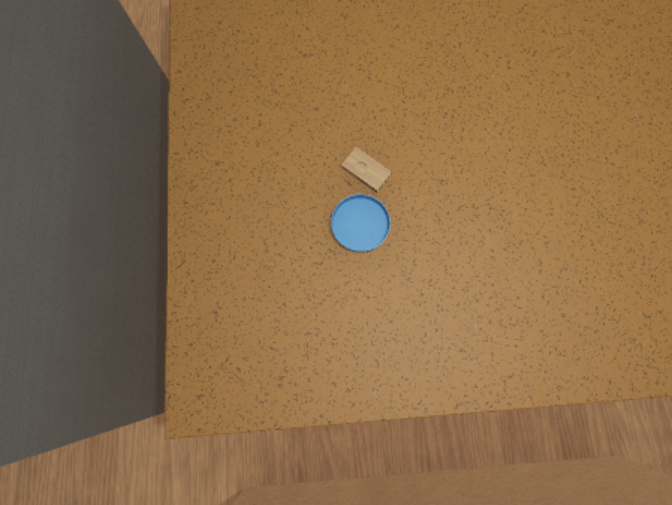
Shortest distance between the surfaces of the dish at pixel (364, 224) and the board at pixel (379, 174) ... 1.4 cm
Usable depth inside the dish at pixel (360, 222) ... 1.4 cm
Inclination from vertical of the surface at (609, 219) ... 90°
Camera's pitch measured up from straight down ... 12°
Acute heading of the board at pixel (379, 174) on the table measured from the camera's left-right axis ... 37°
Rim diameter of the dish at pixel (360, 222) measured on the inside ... 9.1 cm
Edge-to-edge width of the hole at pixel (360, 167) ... 2.0 cm
